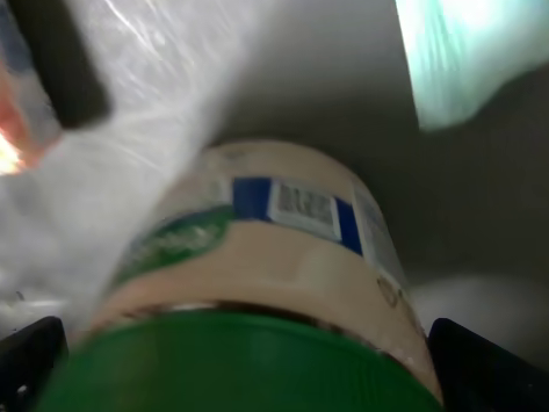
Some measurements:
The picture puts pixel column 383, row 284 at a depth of 68 millimetres.
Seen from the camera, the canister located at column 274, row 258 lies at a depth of 60 millimetres.
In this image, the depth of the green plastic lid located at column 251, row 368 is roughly 48 millimetres.
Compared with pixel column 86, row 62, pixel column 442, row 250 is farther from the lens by 22 millimetres.
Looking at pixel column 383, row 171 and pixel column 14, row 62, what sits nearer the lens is pixel column 14, row 62.
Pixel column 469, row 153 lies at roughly 99 millimetres from the camera.
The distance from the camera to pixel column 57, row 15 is 87 millimetres.
